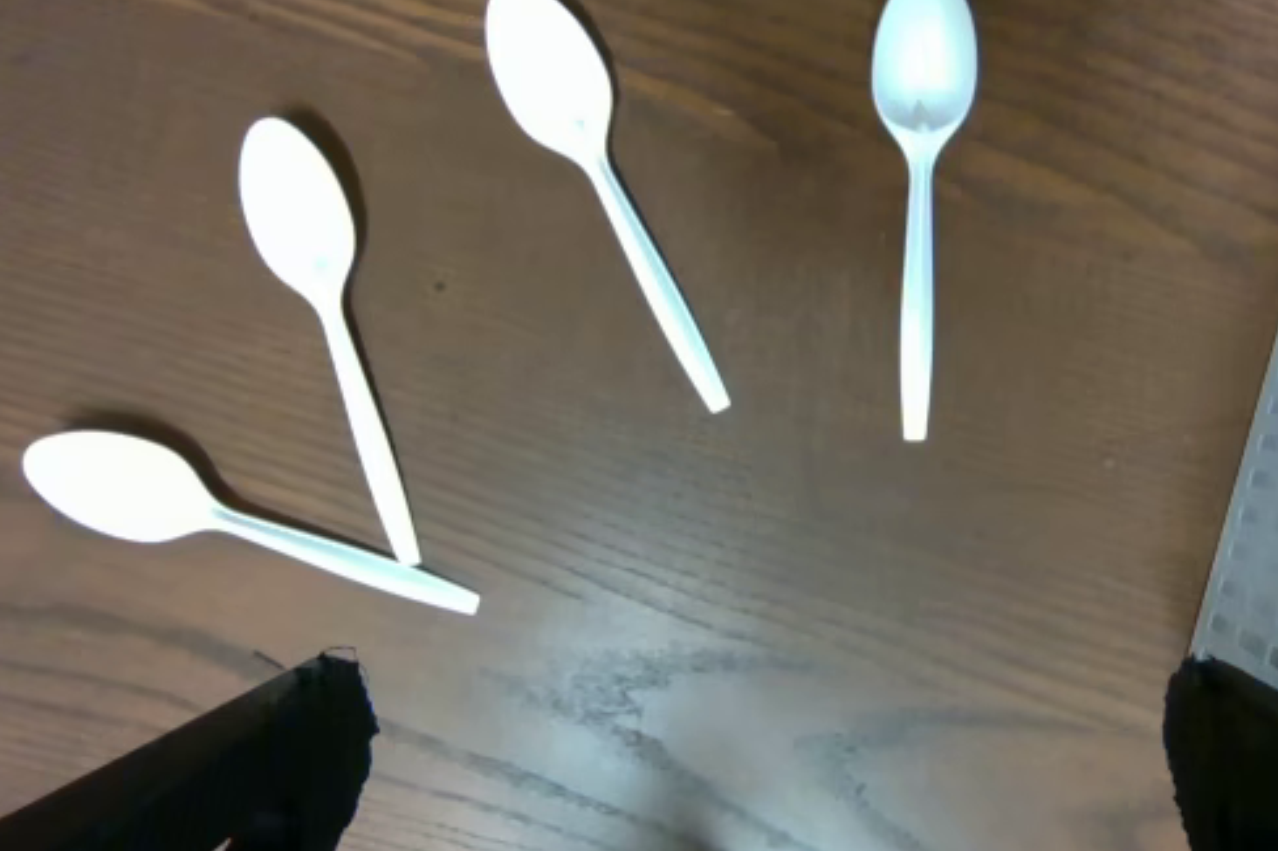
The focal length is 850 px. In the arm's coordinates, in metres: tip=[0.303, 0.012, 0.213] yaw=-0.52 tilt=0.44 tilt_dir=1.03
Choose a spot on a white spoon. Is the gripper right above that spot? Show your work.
White spoon: pixel (108, 477)
Where the gripper would land: (749, 487)
Offset right in the image ≈ -0.237 m
Offset up in the image ≈ 0.003 m
Image right, in the arm's axes = (cos(yaw), sin(yaw)) = (cos(-0.52), sin(-0.52)) = (0.868, -0.497)
Image up, in the arm's axes = (-sin(yaw), cos(yaw)) = (0.497, 0.868)
Move = offset right × image right + offset up × image up = -0.237 × (0.868, -0.497) + 0.003 × (0.497, 0.868) = (-0.204, 0.120) m
New position = tip + move = (0.303, 0.012) + (-0.204, 0.120) = (0.099, 0.132) m
Distance to move = √((-0.204)² + 0.120²) = 0.237 m
Lined up (within 0.02 m)? 0.237 ≥ 0.02, so no
